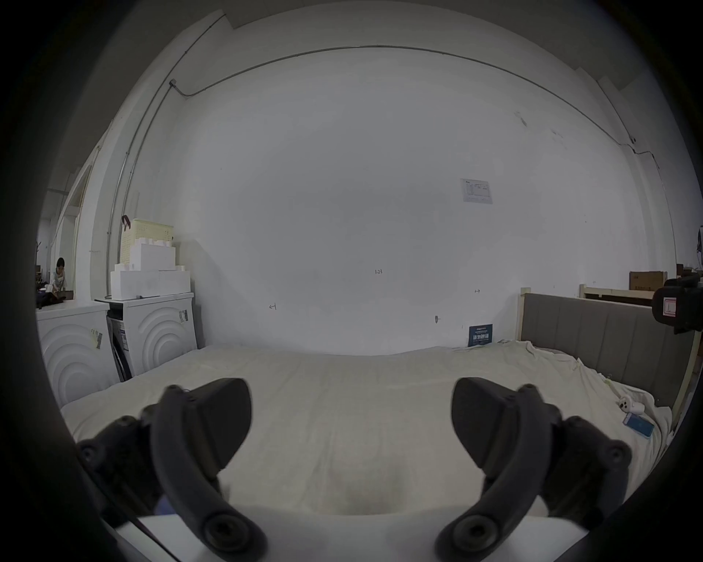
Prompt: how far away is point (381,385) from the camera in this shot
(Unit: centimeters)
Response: 74.6 cm from the camera.

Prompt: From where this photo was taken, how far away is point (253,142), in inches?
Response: Somewhere near 47.4 in.

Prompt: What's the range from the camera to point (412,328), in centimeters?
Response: I'd say 116.2 cm.

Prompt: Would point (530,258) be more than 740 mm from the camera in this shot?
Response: yes

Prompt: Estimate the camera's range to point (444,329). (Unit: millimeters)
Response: Point (444,329) sits about 1148 mm away.

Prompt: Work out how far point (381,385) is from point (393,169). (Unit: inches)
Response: Roughly 46.5 in in a straight line.

